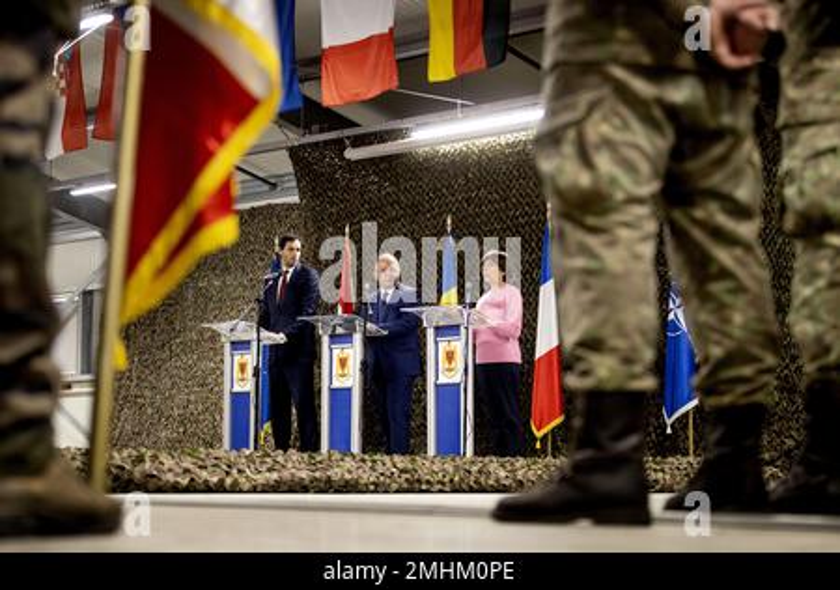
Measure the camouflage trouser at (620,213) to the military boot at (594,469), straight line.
0.48m
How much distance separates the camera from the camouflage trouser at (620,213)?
3.10m
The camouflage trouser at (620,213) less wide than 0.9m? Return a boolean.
True
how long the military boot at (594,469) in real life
0.29m
